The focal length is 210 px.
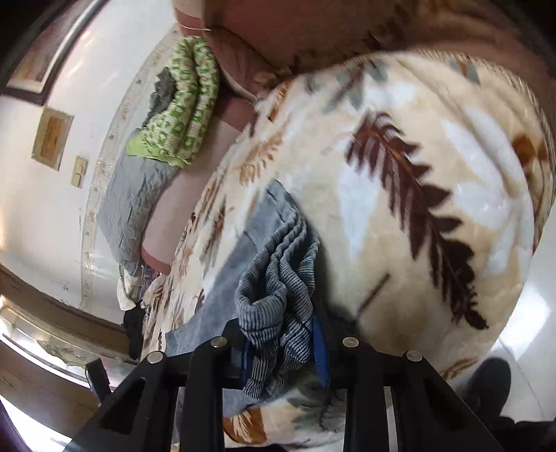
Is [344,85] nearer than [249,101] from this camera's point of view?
Yes

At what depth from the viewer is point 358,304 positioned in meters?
0.117

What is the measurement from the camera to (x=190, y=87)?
47.4 centimetres

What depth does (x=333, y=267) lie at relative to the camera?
0.450ft

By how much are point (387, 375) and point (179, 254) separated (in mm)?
726

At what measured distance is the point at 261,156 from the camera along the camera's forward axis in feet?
1.149

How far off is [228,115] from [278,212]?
61.3 cm

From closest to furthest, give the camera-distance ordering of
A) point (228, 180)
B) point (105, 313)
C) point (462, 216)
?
point (462, 216), point (228, 180), point (105, 313)

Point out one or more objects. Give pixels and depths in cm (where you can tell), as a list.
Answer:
- grey pillow (132, 205): 67.1 cm
- green patterned folded quilt (184, 104): 48.8 cm
- blanket (417, 174): 10.5 cm
- dark shoe (490, 386)

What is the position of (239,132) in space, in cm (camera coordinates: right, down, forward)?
(-14.1, -37.8, 63.2)

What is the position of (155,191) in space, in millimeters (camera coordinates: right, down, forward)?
(-467, -203, 675)

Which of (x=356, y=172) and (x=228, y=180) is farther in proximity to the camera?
(x=228, y=180)

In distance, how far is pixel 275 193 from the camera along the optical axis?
18.8cm

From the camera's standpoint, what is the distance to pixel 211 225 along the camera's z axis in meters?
0.450

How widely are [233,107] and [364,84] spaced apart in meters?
0.585

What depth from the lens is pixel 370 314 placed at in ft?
0.359

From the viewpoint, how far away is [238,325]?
9.5cm

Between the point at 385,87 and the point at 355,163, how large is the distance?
8.9 centimetres
